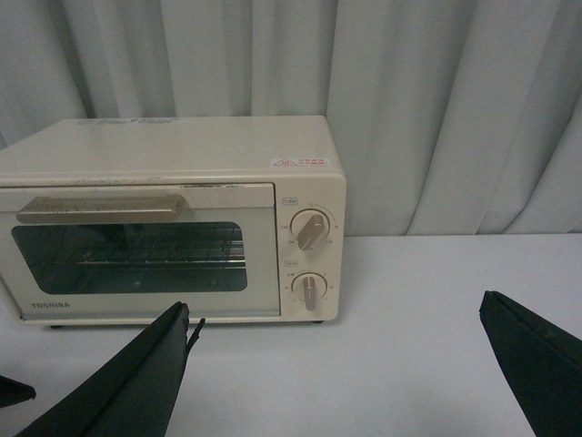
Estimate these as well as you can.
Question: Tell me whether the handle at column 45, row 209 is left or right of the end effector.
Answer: left

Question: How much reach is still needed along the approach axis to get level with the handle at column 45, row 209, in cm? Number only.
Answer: 18.3

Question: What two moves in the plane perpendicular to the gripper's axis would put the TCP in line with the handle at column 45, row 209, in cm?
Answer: left 21.0, down 6.8

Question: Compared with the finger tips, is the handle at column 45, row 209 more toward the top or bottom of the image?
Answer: top

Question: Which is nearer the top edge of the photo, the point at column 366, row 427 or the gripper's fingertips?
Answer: the gripper's fingertips

